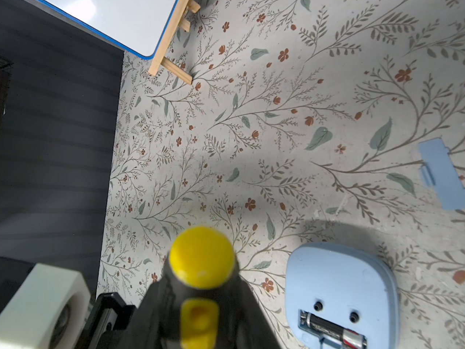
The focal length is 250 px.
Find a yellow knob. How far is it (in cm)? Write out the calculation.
Position in the image: (201, 255)
Edge pixels: (170, 249), (234, 265)
Span in pixels = √((234 − 170)² + (265 − 249)²) = 66 px
Actual span ≈ 1.9 cm
Depth = focal length × actual span / span in pixels = 250 × 1.9 / 66 = 7.2 cm
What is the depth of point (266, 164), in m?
0.346
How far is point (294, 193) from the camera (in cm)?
31.1
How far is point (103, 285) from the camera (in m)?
0.624
